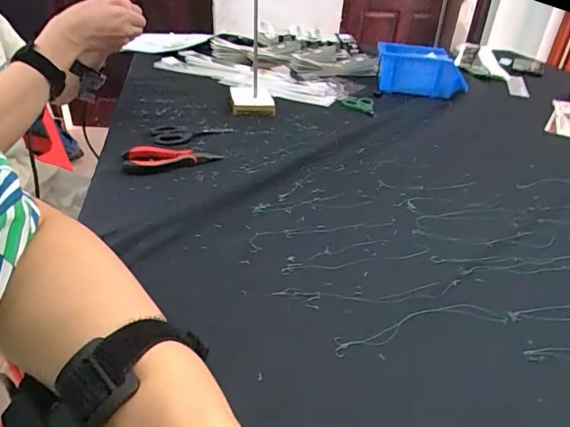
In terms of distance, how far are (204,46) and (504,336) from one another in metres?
0.919

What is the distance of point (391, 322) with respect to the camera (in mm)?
338

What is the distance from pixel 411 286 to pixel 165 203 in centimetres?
26.9

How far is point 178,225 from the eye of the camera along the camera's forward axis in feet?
1.403

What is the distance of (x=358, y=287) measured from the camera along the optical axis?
370mm

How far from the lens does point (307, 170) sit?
535mm

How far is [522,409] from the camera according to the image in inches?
11.00

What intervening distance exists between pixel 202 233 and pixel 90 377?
0.737ft

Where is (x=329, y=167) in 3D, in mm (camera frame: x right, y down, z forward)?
(58, -60, 552)

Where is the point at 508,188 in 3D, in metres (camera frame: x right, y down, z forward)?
(0.287, -0.032, 0.541)

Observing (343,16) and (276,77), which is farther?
(343,16)

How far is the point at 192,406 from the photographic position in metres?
0.188

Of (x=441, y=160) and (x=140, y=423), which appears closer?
(x=140, y=423)

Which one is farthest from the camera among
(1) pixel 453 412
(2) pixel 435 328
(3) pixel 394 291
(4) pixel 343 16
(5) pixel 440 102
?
(4) pixel 343 16

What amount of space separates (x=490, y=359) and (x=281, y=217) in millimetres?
237

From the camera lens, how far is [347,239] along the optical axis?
0.426 m

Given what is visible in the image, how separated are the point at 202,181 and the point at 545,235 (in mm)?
386

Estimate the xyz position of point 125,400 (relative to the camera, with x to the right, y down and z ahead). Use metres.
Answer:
(-0.073, 0.086, 0.199)

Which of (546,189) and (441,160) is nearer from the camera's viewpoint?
(546,189)

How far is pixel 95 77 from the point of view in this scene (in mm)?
766

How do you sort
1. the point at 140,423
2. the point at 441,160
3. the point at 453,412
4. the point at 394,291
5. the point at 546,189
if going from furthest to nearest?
the point at 441,160
the point at 546,189
the point at 394,291
the point at 453,412
the point at 140,423

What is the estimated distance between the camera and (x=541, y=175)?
1.899ft

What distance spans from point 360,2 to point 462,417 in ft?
6.576
